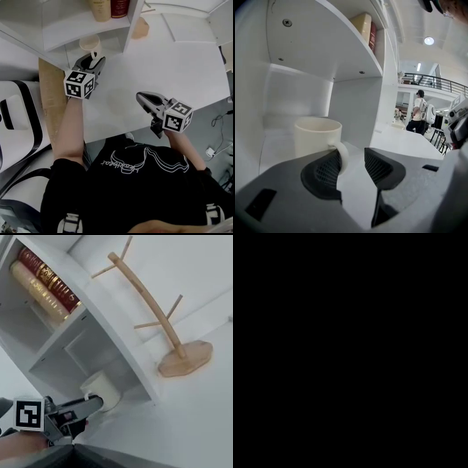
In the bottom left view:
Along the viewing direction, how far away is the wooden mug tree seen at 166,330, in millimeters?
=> roughly 346 millimeters
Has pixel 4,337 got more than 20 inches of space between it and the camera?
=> nope
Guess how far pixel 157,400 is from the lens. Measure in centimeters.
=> roughly 26.6 centimeters
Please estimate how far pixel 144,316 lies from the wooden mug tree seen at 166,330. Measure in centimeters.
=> roughly 11.0 centimeters
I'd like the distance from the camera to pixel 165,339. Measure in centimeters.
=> roughly 43.3 centimeters
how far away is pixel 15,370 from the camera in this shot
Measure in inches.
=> roughly 25.5 inches
